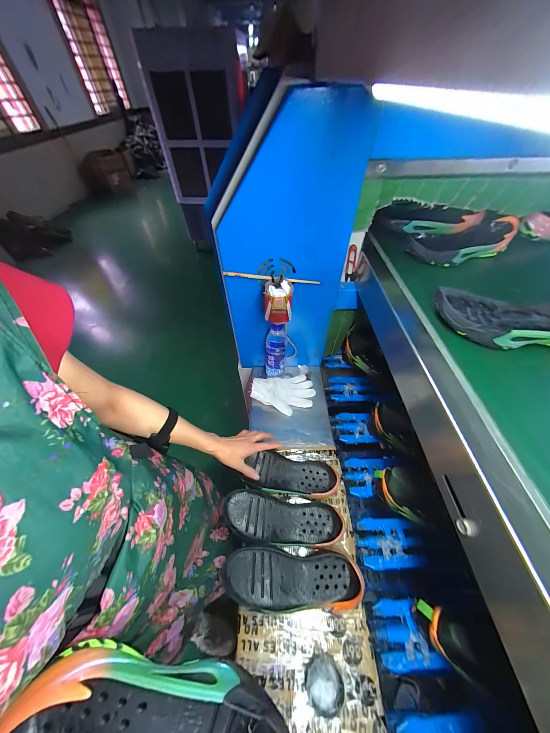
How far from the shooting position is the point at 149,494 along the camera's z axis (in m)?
0.348

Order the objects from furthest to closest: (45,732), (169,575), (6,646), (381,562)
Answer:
(381,562)
(169,575)
(45,732)
(6,646)

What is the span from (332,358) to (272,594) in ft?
2.179

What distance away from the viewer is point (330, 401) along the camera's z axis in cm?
97.2

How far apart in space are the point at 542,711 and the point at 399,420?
48.3cm

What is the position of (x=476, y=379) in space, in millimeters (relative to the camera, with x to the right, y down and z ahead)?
(319, 21, 367)

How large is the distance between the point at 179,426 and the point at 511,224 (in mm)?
842

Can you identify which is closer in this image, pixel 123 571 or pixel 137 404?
pixel 123 571

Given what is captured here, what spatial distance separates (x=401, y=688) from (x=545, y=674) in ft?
1.771

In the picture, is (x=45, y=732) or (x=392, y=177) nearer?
(x=45, y=732)

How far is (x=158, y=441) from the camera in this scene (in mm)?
446

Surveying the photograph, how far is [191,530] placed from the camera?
0.452 metres

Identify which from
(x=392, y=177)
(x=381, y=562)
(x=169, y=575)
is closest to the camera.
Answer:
(x=169, y=575)

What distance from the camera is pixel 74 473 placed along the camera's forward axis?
7.45 inches

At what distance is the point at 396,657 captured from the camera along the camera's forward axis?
0.429 meters

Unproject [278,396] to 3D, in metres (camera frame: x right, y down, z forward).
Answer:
(0.010, 0.094, 0.721)

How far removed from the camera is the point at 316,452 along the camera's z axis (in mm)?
624

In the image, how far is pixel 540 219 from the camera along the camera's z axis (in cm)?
53.1

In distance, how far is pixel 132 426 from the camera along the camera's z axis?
1.350 feet

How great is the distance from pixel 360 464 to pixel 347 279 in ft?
1.629

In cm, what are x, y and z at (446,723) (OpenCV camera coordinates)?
(28.9, 60.1, 39.1)

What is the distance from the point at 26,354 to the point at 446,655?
0.712 metres

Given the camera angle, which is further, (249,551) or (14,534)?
(249,551)
